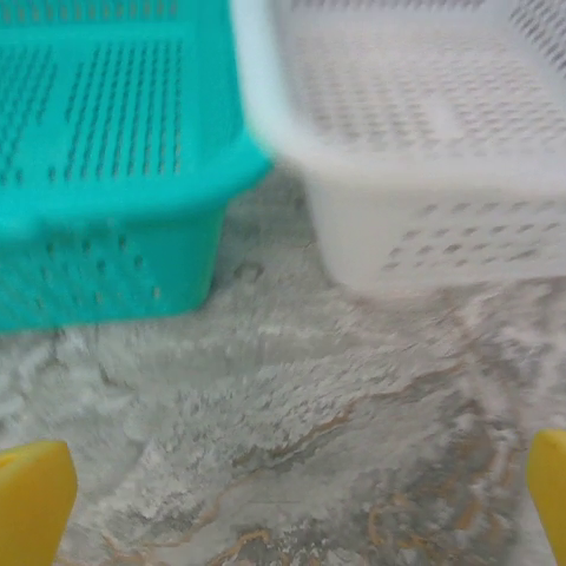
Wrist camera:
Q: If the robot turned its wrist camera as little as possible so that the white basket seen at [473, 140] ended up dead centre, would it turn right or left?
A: right
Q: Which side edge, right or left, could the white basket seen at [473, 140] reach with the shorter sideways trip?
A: right
